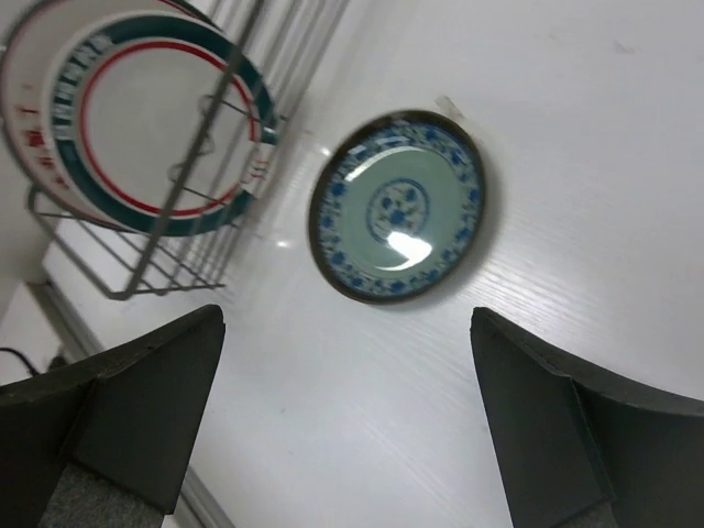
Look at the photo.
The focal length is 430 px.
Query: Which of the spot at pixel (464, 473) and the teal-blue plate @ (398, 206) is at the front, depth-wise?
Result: The spot at pixel (464, 473)
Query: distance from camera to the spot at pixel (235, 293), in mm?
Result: 419 mm
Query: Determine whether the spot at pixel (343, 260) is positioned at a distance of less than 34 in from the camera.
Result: Yes
